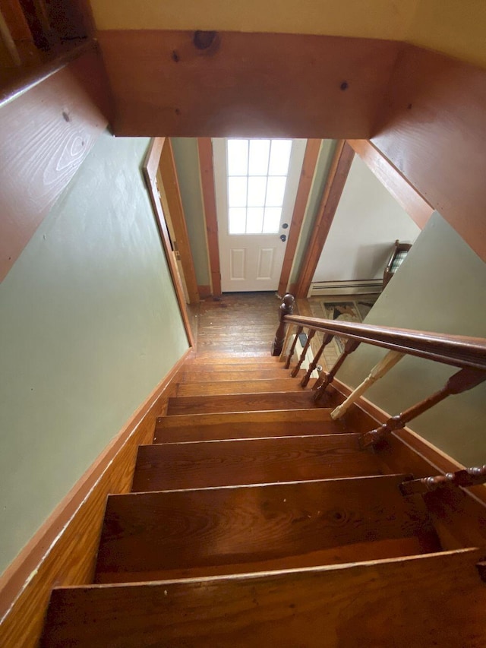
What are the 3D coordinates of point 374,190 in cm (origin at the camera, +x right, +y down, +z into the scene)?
(138, -140, 262)

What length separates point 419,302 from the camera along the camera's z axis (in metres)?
1.06

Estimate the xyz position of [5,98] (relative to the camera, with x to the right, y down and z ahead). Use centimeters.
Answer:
(-36, -35, 38)

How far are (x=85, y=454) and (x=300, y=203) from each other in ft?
9.46

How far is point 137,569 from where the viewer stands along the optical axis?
2.21 ft

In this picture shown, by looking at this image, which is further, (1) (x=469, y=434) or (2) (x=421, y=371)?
(2) (x=421, y=371)

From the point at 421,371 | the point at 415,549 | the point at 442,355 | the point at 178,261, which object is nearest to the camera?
the point at 442,355

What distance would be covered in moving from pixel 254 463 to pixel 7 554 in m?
0.73

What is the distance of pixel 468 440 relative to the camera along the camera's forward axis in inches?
31.2

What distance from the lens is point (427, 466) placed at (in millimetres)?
850

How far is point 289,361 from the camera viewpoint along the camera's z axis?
2.34m

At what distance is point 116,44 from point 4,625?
125cm

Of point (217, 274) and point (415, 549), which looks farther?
point (217, 274)

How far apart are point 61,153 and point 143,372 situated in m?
0.93

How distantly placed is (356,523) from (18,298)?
1.06 metres

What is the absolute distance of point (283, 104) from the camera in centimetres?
74

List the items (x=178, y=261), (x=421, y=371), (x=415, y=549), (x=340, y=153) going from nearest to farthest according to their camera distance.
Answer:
(x=415, y=549)
(x=421, y=371)
(x=340, y=153)
(x=178, y=261)

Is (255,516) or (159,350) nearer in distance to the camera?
(255,516)

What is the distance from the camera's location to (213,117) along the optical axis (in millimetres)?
759

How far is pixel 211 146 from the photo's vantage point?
7.69ft

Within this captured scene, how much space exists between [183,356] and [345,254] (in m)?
2.41

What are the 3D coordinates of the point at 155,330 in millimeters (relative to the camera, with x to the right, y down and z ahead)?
(-512, 35, 1461)

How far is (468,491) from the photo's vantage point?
2.22 feet
